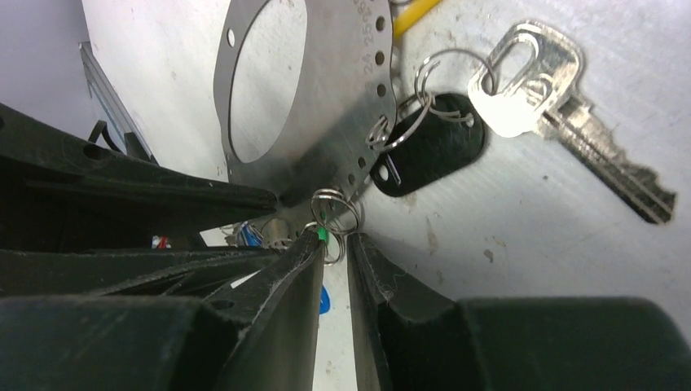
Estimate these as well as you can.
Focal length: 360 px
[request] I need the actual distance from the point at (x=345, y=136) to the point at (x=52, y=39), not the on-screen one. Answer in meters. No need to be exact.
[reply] Looks like 0.56 meters.
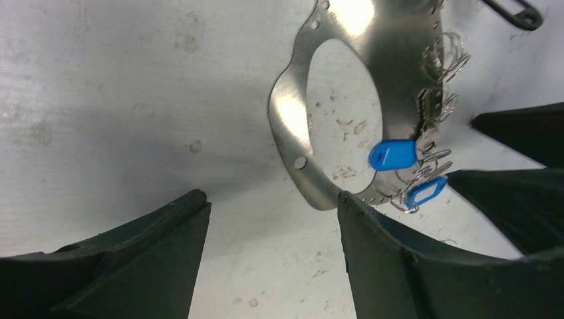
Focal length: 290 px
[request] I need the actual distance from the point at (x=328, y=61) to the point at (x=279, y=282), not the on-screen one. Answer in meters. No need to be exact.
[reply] Looks like 0.17 meters.
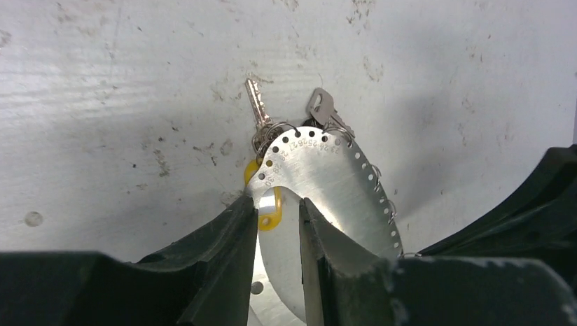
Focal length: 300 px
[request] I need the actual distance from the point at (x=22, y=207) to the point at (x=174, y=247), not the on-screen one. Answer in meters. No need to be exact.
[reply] Looks like 0.10 meters.
